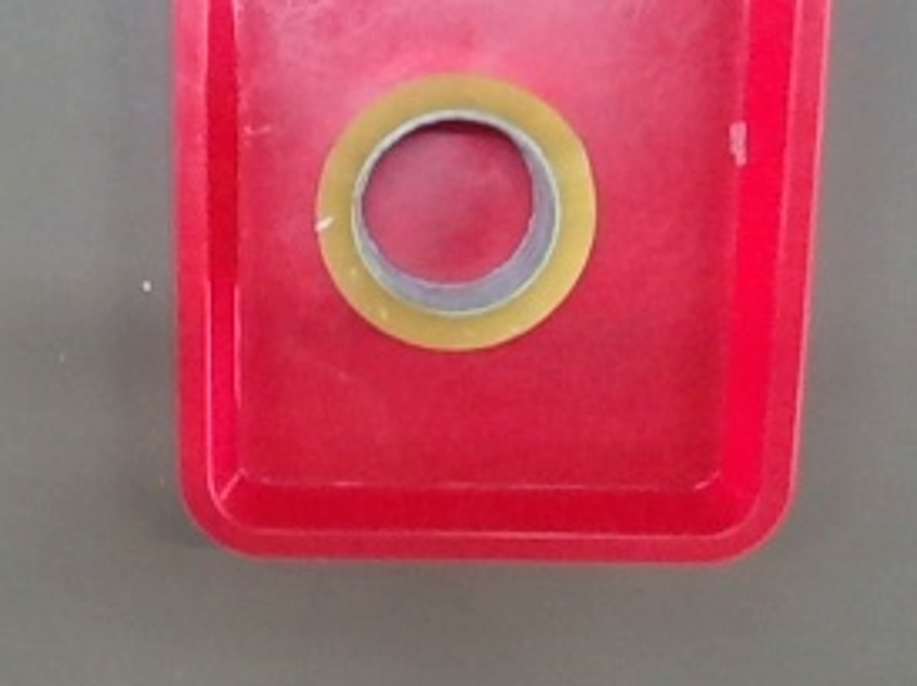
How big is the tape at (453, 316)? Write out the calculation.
Physical size ~ 11.4 cm
Opposite edges: (319, 212), (594, 212)
Size in pixels = 594 - 319 = 275 px
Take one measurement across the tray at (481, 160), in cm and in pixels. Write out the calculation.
Physical size ~ 26.1 cm
Opposite edges: (179, 160), (814, 160)
Size in pixels = 814 - 179 = 635 px
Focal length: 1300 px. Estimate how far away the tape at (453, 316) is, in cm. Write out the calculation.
Distance from the camera = focal length * physical size / size in pixels = 1300 * 11.4 / 275 = 53.9 cm
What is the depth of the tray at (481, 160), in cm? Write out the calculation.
Distance from the camera = focal length * physical size / size in pixels = 1300 * 26.1 / 635 = 53.4 cm
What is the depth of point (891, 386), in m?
0.570
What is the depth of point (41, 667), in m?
0.611
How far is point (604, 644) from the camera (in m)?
0.597
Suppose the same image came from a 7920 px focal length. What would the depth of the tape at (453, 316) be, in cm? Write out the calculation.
Distance from the camera = focal length * physical size / size in pixels = 7920 * 11.4 / 275 = 328.3 cm
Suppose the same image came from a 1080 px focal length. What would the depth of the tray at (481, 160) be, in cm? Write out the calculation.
Distance from the camera = focal length * physical size / size in pixels = 1080 * 26.1 / 635 = 44.4 cm
